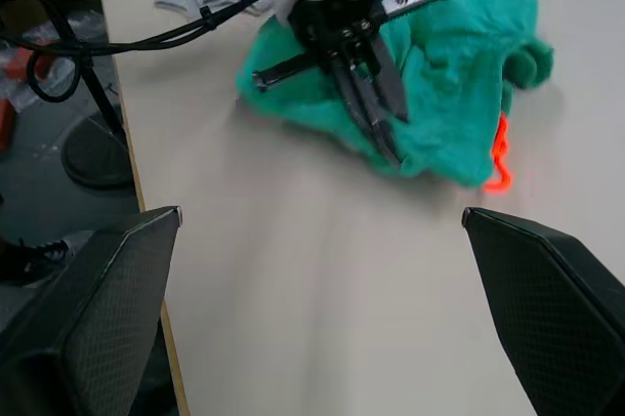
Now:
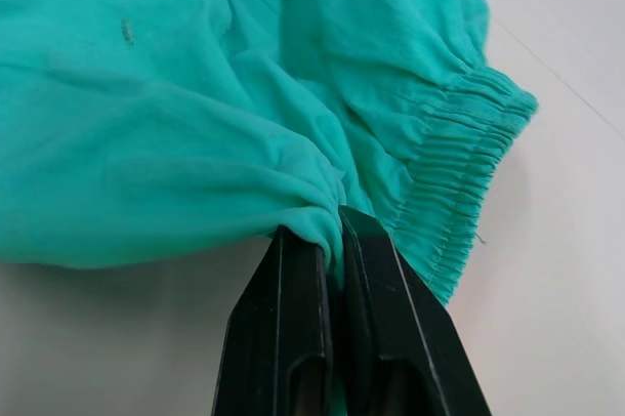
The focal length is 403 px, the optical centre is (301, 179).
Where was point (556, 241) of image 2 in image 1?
out of view
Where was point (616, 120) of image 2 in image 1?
out of view
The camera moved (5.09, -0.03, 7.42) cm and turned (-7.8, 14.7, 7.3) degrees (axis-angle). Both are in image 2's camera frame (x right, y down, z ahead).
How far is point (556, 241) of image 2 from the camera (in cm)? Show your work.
Match in image 1: out of view, so can't triangulate
Depth ≈ 15.6 cm
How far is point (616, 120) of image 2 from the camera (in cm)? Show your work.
Match in image 1: out of view, so can't triangulate
Depth ≈ 20.6 cm
